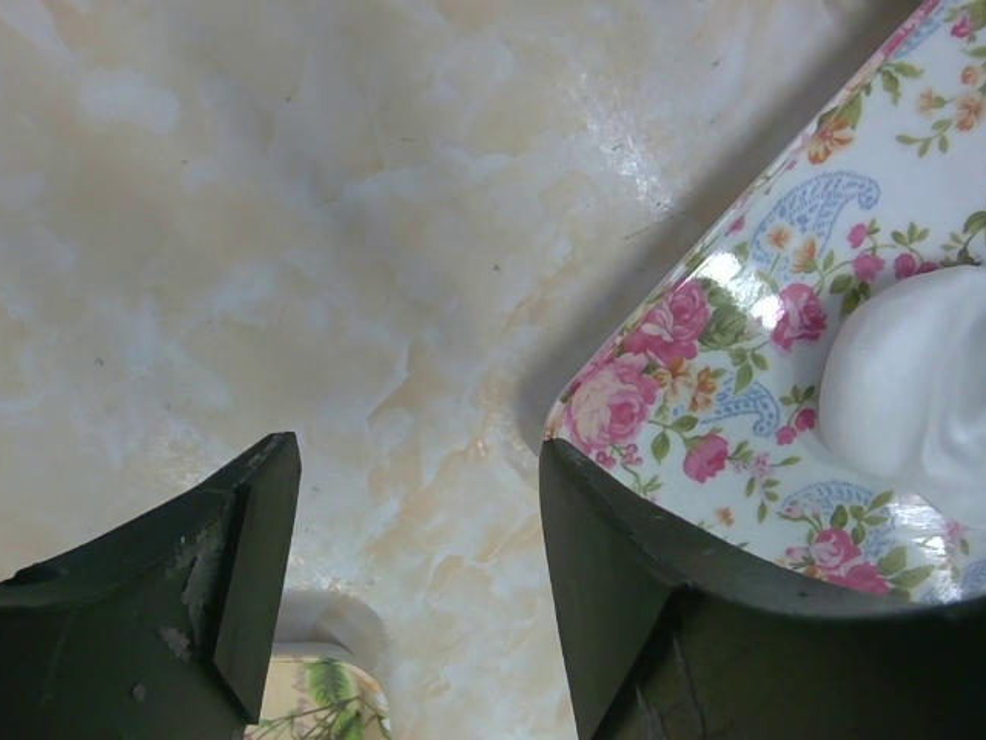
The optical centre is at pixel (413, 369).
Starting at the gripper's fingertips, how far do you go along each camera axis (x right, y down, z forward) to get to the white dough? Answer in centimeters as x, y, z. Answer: (15.4, -2.6, 4.1)
